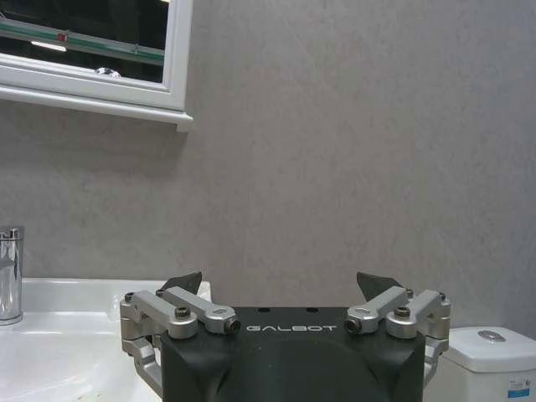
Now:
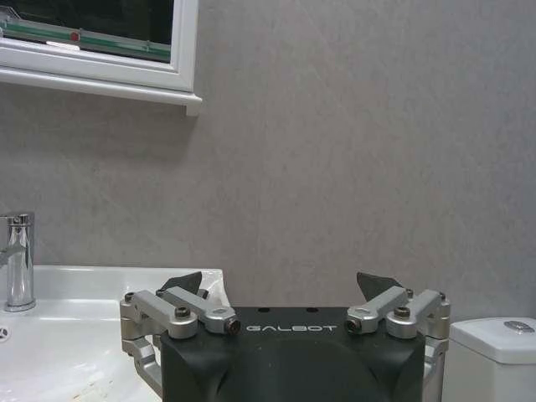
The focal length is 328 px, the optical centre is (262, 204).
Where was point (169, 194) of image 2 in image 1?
[158, 208]
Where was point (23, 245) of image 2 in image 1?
[12, 259]
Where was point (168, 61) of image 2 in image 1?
[160, 80]
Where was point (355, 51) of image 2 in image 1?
[341, 72]
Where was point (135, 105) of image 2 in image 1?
[126, 120]
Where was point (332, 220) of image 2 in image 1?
[317, 234]
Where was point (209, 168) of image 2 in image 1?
[198, 183]
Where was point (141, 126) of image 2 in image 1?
[131, 141]
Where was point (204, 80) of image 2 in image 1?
[195, 98]
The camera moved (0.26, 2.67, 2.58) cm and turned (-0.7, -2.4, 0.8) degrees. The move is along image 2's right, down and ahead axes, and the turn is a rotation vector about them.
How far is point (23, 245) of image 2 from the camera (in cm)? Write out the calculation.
In image 1: (12, 259)
Lens distortion: small
With the camera's turn undone = (12, 259) rotated by (0.7, 2.4, -0.8) degrees = (34, 257)
Shift in y = 257 - 245 = 12 px
Pixels from centre = 257 - 204 = 53 px
Depth = (focal length * move down - pixels from centre * move ahead) / shift = (328 * 2.67 - 53 * 2.58) / 12 = (875.76 - 136.74) / 12 = 739.02 / 12 = 61.6 cm
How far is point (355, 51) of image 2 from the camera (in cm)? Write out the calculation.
In image 1: (341, 72)
Lens distortion: small
With the camera's turn undone = (341, 72) rotated by (0.7, 2.4, -0.8) degrees = (354, 65)
Shift in y = 65 - 51 = 14 px
Pixels from centre = 65 - 204 = -139 px
Depth = (focal length * move down - pixels from centre * move ahead) / shift = (328 * 2.67 - (-139) * 2.58) / 14 = (875.76 - (-358.62)) / 14 = 1234.38 / 14 = 88.2 cm
